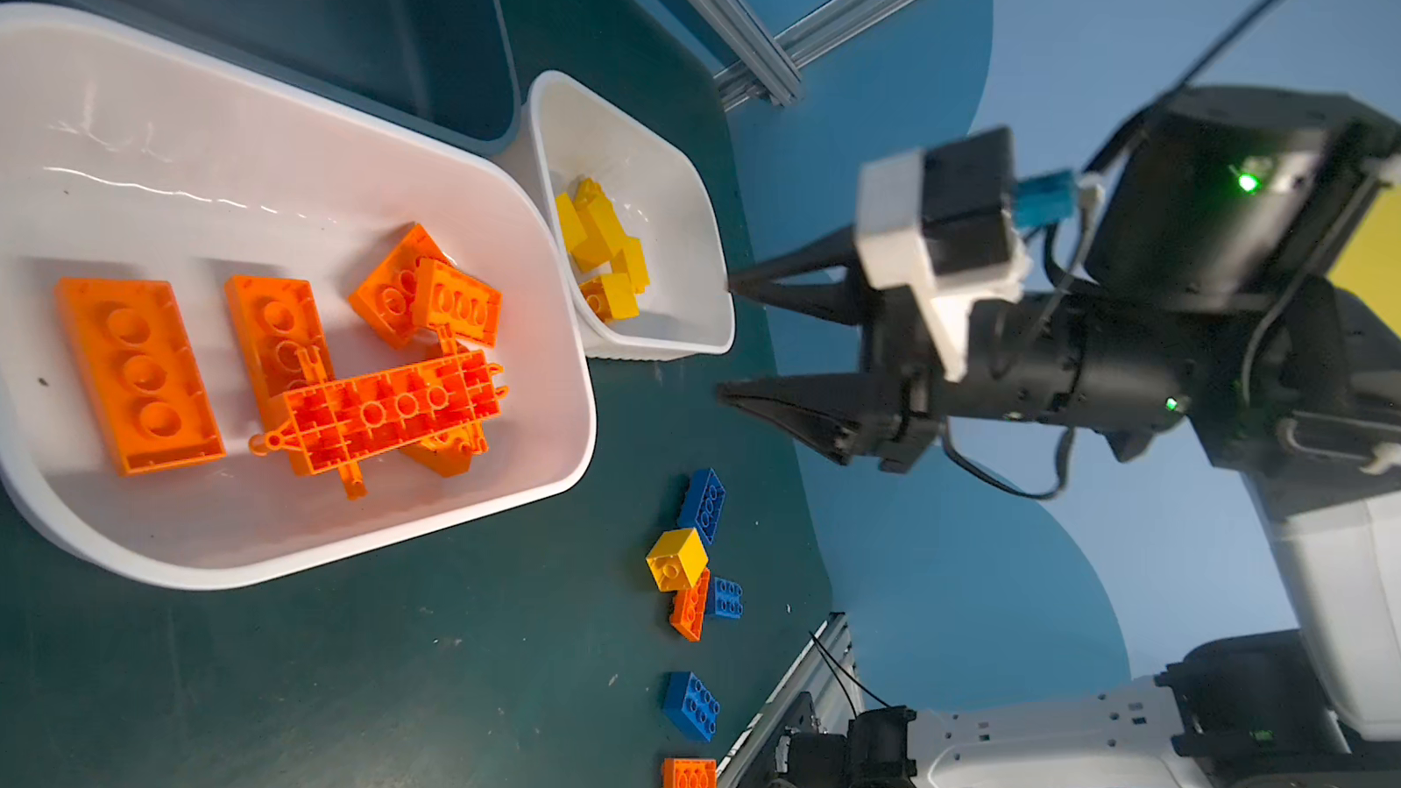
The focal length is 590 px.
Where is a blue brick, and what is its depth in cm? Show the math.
Location: (692, 707)
Endpoints: (668, 681), (715, 732)
Apparent size = √((715 − 668)² + (732 − 681)²) = 69 px
Real size ≈ 5.5 cm
Distance from the camera = focal length × real size ÷ apparent size = 590 × 5.5 ÷ 69 = 47.0 cm
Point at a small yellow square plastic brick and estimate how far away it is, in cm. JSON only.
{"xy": [675, 557], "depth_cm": 46.8}
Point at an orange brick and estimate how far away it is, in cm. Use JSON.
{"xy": [120, 316], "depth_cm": 20.9}
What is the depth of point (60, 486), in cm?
19.6
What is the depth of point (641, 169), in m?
0.491
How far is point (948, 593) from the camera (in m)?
0.800
